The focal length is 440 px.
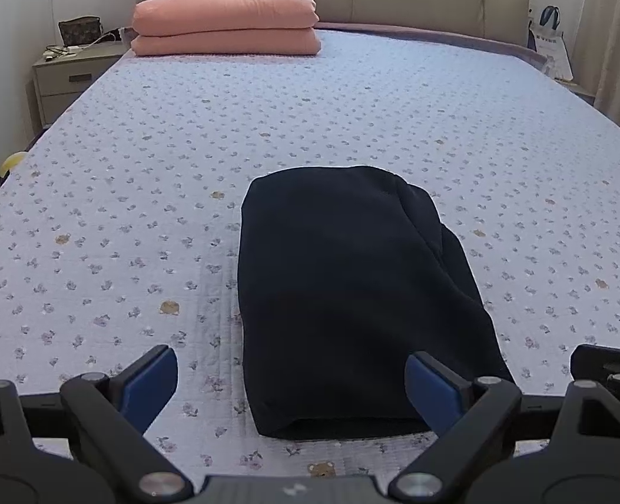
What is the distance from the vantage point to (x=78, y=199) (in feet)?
1.949

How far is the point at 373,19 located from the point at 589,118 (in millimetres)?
987

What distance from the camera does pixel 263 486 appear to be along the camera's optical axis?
0.061m

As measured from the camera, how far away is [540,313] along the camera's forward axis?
0.491 metres

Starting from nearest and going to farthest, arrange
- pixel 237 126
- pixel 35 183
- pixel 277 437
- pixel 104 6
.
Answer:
pixel 277 437
pixel 35 183
pixel 237 126
pixel 104 6

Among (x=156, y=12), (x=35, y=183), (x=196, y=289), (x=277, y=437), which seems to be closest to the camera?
(x=277, y=437)

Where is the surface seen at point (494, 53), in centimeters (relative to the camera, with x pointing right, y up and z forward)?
(82.1, 88.1, 172.1)

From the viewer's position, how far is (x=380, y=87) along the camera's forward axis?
110.0 centimetres

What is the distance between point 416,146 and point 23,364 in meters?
0.751

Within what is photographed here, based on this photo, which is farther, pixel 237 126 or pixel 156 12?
pixel 156 12

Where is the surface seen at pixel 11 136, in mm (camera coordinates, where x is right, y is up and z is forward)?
(-1229, 482, 1493)

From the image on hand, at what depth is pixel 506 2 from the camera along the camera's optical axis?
174.3 cm

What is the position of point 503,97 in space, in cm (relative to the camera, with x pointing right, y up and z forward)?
(58.2, 46.5, 119.3)

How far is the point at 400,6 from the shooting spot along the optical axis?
5.558ft

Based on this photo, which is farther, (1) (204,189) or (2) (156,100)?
(2) (156,100)

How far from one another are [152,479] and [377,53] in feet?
5.046

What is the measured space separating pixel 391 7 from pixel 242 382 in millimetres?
1797

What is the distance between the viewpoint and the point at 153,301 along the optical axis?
0.452 meters

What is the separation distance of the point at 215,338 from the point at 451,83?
1.111 meters

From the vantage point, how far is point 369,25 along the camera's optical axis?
169.1 centimetres

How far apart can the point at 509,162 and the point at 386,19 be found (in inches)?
47.33

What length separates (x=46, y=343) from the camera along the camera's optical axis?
1.301 ft

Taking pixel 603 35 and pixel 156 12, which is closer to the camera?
pixel 156 12
